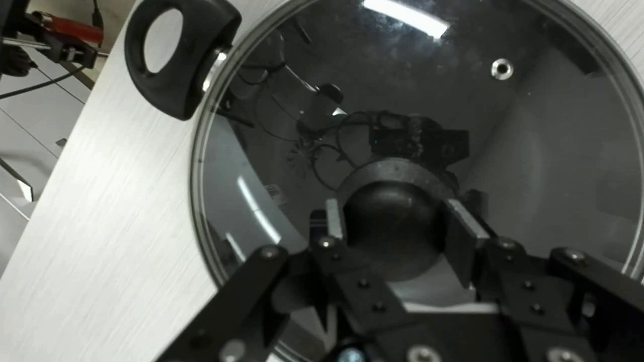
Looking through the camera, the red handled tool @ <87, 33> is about 46.2 centimetres away.
